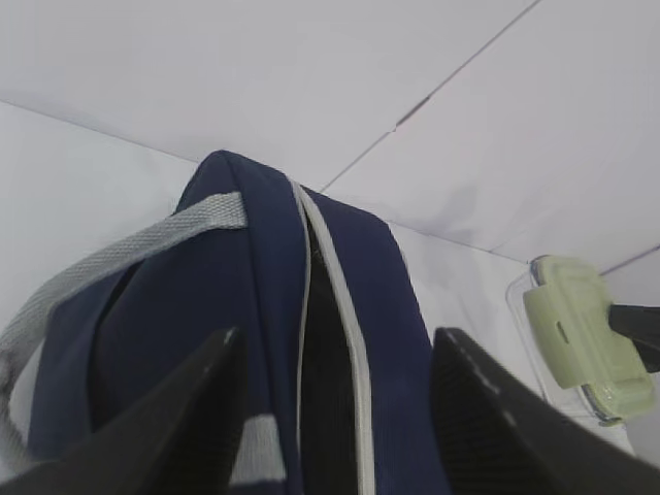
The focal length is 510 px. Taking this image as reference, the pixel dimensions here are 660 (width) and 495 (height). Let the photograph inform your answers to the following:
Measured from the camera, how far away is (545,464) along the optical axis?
67 millimetres

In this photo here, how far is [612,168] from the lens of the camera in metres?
0.64

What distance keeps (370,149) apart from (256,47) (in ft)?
0.58

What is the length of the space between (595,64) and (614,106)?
0.09m

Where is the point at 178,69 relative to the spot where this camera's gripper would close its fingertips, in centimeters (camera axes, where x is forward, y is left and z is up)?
(29.8, 12.6, 16.7)

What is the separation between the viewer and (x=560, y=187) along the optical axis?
66.3 centimetres

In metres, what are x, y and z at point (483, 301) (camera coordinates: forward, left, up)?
(0.747, -0.225, -0.104)

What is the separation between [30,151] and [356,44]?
27.1 centimetres

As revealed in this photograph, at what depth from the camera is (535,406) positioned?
84 mm

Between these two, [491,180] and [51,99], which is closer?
[51,99]

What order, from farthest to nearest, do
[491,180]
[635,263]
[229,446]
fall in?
[635,263] → [491,180] → [229,446]

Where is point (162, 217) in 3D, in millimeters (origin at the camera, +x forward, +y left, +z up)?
(447, 147, 12)

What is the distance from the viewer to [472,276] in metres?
0.77

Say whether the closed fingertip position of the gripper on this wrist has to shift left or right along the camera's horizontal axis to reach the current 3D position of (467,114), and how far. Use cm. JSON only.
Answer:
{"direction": "right", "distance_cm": 13.6}

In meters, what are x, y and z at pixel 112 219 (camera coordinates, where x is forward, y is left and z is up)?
(0.412, 0.175, 0.009)

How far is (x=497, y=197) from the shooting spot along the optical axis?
66.6cm

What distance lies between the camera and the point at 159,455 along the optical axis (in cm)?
6.9

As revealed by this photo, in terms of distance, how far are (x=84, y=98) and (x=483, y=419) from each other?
0.44 metres

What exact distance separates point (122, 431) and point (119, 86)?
0.40 m

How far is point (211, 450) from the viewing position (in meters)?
0.09

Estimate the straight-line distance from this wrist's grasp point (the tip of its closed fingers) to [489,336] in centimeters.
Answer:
63.6

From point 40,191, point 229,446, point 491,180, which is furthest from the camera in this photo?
point 491,180

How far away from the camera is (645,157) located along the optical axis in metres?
0.63

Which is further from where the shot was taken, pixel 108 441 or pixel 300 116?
pixel 300 116

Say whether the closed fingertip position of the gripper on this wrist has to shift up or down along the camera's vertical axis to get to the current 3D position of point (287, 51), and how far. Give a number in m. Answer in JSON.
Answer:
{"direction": "up", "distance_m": 0.183}

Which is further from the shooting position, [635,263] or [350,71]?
[635,263]

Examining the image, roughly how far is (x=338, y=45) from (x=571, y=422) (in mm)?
386
